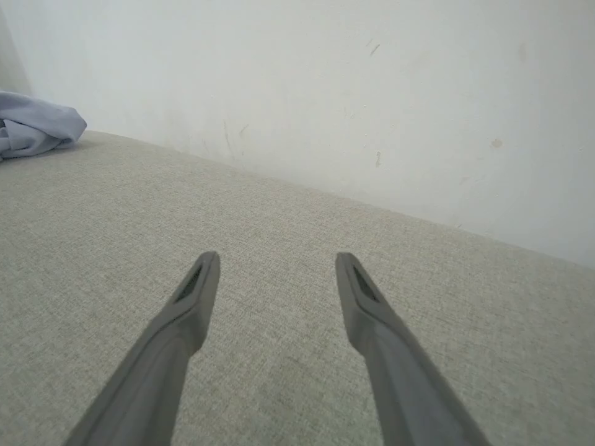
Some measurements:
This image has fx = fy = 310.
Operator: Find a wall and give the pixel.
Robot: (380, 93)
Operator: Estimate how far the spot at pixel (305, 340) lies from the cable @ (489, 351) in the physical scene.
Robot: No cable visible.
Operator: Depth estimate for the spot at pixel (457, 370), please.
Robot: 5.3 inches.
Operator: When you look at this photo, can you tell me which of the two, the spot at pixel (235, 139) or the spot at pixel (414, 28), is positioned farther away from the camera that took it?
Robot: The spot at pixel (235, 139).
